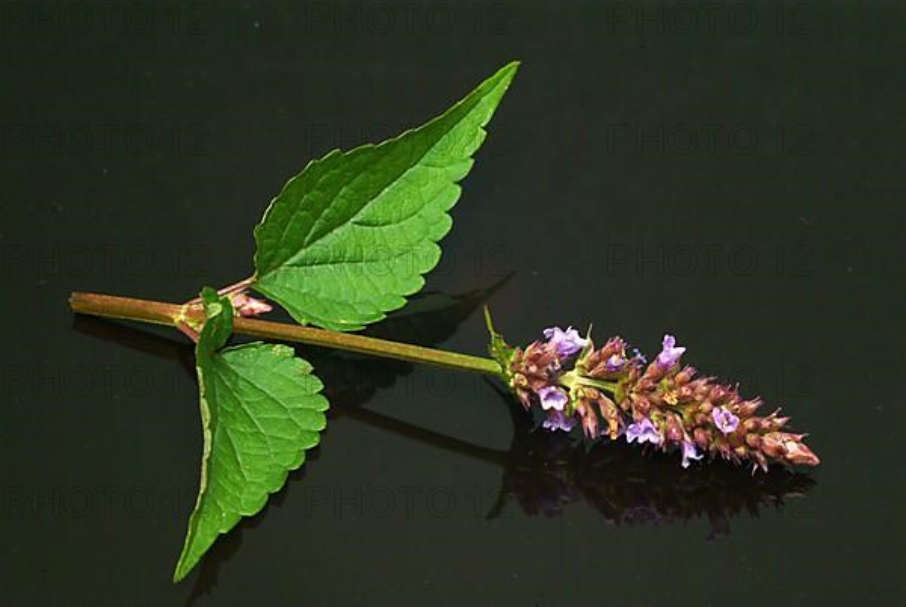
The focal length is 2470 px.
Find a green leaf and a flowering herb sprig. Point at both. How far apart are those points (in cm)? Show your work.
Green leaf: pixel (246, 428), depth ≈ 48.9 cm
Flowering herb sprig: pixel (366, 280), depth ≈ 50.8 cm
Gap in the image plane ≈ 3.7 cm
Depth gap = 50.8 - 48.9 = 1.9 cm
Straight-line distance = √(gap in the image plane² + depth gap²) = √(3.7² + 1.9²) = 4.2 cm
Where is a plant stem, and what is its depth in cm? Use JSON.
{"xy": [278, 331], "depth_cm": 51.2}
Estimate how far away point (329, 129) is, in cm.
57.6
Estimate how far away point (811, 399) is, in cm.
52.9
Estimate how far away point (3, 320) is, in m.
0.536
